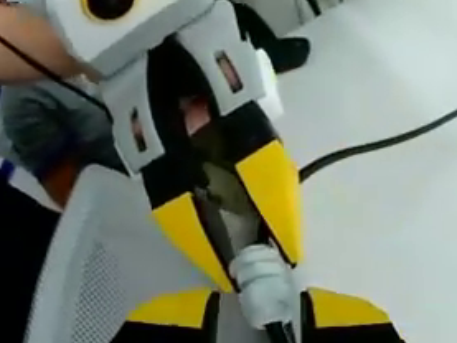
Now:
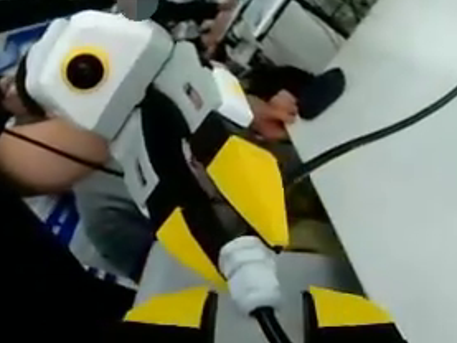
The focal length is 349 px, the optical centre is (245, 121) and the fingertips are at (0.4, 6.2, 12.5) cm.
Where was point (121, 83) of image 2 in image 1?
[142, 23]
